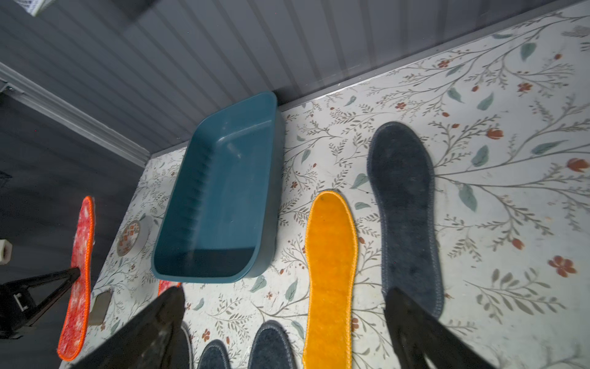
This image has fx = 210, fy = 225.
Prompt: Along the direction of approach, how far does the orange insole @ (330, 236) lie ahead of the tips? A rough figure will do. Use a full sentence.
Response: The along-axis distance from the fingertips to the orange insole @ (330, 236) works out to 0.18 metres.

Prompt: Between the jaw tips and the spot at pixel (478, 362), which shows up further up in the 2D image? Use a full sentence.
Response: The jaw tips are further up in the 2D image.

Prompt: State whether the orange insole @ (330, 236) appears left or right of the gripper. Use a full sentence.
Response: Aligning the TCP with the orange insole @ (330, 236) requires a shift to the right.

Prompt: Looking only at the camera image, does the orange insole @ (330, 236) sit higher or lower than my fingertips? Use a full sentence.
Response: In the camera image, the orange insole @ (330, 236) appears higher than the fingertips.

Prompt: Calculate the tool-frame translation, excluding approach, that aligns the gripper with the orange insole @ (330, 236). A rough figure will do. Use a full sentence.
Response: The sideways and vertical offset from the gripper's axis to the orange insole @ (330, 236) is 0.07 metres to the right and 0.12 metres down.

